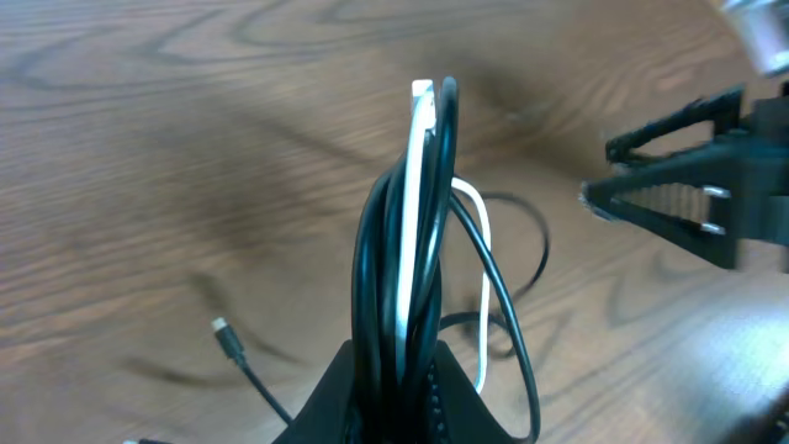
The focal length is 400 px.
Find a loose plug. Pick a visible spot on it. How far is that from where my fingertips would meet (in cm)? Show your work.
Where the fingertips would meet: at (393, 364), depth ~ 9.5 cm
Loose plug: at (222, 333), depth ~ 32.8 cm
Forward = object depth - fingertip depth = 32.8 - 9.5 = 23.3 cm
Right of the fingertips ~ -14.3 cm
Down from the fingertips ~ 5.8 cm
Distance = sqrt(forward**2 + right**2 + down**2) = sqrt(23.3**2 + (-14.3)**2 + 5.8**2) = 27.9 cm
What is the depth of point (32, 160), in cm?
34.0
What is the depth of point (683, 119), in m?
0.251
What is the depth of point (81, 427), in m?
0.284
